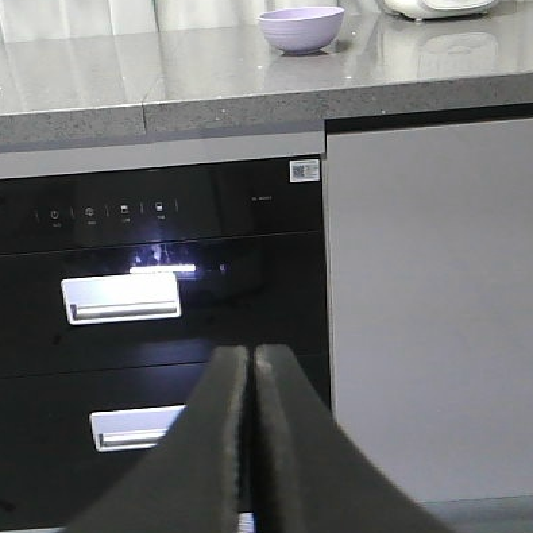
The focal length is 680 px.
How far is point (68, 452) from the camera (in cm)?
110.6
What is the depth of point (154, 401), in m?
1.06
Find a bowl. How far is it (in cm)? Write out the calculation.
Position in the image: (302, 30)
Edge pixels: (262, 30), (338, 30)
Size in pixels = 338 - 262 = 76 px
Physical size ~ 11.5 cm
Distance from the camera = focal length * physical size / size in pixels = 680 * 11.5 / 76 = 102.9 cm
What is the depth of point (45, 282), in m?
0.97
